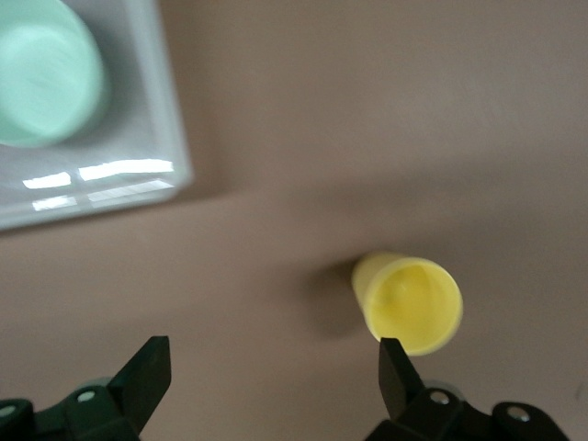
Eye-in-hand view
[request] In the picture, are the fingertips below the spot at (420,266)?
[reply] yes
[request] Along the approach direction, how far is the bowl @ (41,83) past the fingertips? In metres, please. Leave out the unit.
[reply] 0.161
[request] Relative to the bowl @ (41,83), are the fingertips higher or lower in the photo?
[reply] lower
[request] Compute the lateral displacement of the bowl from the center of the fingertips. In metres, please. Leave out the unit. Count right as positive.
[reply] -0.214
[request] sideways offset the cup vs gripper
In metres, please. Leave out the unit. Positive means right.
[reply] 0.114
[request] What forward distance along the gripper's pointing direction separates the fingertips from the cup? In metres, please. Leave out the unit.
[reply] 0.162
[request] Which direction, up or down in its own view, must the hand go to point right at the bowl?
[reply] up
